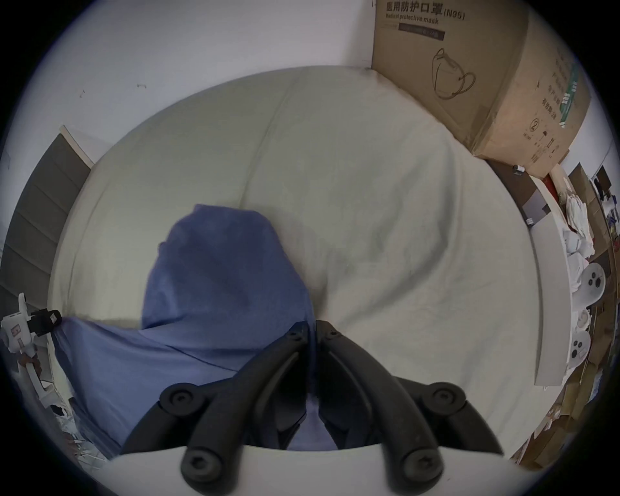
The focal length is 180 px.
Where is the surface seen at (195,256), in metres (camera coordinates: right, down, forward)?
(-0.106, 0.007, 0.150)

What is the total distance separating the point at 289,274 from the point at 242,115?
335 mm

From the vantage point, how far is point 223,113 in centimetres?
30.2

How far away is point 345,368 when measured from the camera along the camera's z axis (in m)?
0.063

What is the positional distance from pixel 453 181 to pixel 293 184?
0.222m

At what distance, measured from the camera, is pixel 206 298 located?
0.137 m

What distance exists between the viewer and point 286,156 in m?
0.218

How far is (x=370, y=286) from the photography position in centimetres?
15.1

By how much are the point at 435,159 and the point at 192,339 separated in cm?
36.7

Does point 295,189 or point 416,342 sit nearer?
point 416,342

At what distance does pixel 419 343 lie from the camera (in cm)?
12.8

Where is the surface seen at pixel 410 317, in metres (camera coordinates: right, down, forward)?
(0.088, 0.060, 0.137)

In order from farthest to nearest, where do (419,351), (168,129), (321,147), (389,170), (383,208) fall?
(168,129)
(321,147)
(389,170)
(383,208)
(419,351)

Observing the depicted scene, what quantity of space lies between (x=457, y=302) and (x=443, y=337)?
3.8cm

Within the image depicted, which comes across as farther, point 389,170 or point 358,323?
point 389,170

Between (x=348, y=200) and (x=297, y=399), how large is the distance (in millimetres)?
176

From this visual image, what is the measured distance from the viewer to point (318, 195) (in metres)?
0.190

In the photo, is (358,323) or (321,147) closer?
(358,323)

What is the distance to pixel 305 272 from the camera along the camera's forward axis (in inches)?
6.23

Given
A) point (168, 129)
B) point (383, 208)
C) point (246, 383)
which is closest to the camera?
point (246, 383)

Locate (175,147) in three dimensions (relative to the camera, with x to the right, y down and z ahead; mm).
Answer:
(-272, -204, 268)

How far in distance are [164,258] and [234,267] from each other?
78mm

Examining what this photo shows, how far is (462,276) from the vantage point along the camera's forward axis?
147 millimetres
